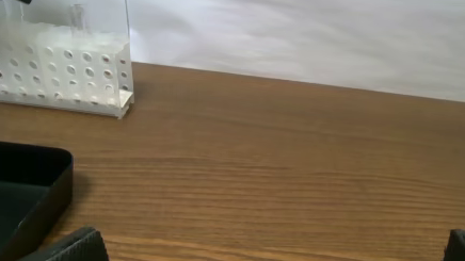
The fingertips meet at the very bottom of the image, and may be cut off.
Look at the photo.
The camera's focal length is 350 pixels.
Operator: In the approach direction, what's the distance between the fingertips and the black tray near (1, 180)?
Robot: ~0.193 meters
Operator: For the black tray near (1, 180), what's the left/right correction for the gripper?
Robot: left 0.261 meters
